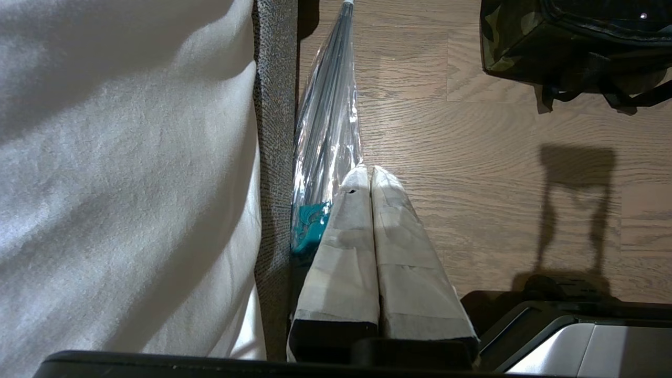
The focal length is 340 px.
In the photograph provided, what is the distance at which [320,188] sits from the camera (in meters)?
0.53

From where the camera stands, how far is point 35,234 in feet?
0.27

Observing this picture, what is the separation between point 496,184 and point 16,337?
2.060 feet

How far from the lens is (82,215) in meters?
0.09

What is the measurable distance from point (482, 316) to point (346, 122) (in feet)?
1.35

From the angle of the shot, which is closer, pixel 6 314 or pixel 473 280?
pixel 6 314

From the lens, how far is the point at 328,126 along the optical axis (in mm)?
560

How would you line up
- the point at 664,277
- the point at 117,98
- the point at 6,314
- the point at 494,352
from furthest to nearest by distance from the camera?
the point at 664,277
the point at 494,352
the point at 117,98
the point at 6,314

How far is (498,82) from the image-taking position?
0.60 metres

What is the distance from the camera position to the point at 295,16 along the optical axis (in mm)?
469

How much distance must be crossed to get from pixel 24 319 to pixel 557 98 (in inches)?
28.21

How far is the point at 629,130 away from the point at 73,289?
2.575 ft

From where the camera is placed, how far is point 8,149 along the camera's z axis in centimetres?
7.7

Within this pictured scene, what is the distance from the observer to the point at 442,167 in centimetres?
59.6

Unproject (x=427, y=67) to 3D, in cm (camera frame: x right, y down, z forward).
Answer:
(16.0, -22.4, 60.1)

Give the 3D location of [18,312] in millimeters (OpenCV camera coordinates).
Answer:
(-74, 28, 78)

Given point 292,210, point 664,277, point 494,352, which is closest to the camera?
point 494,352

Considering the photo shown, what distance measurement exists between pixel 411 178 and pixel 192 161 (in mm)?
484

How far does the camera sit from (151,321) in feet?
0.42

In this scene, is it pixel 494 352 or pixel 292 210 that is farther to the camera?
pixel 292 210

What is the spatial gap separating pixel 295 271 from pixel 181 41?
382 mm

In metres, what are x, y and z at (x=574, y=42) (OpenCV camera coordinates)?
(0.322, -0.205, 0.455)

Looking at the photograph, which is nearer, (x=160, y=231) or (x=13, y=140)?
(x=13, y=140)
